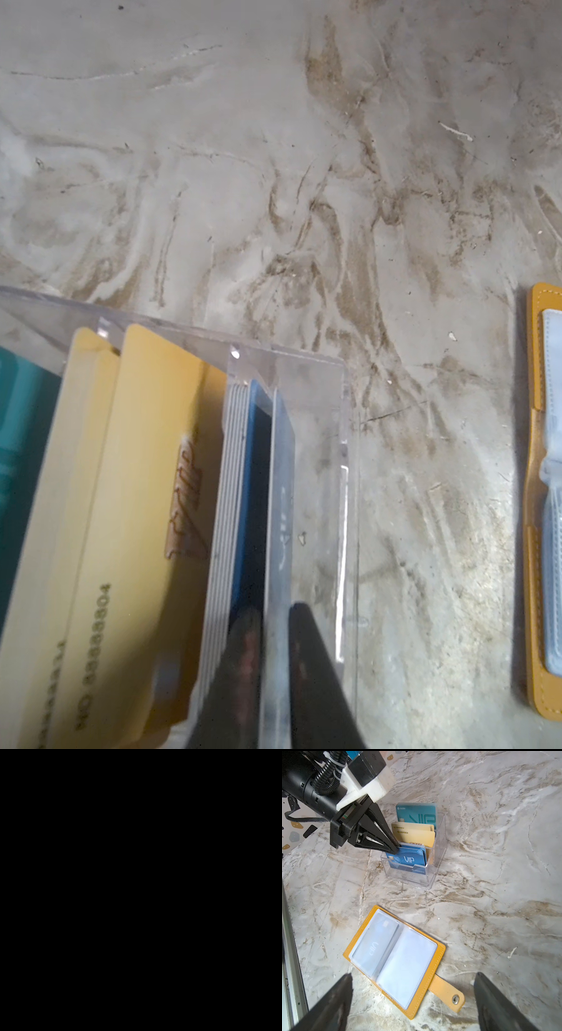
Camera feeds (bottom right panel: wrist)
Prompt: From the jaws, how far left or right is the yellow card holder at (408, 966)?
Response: 0.5 centimeters left

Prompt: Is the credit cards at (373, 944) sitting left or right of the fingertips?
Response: left

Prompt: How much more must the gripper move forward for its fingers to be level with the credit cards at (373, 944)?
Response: about 14.5 centimeters

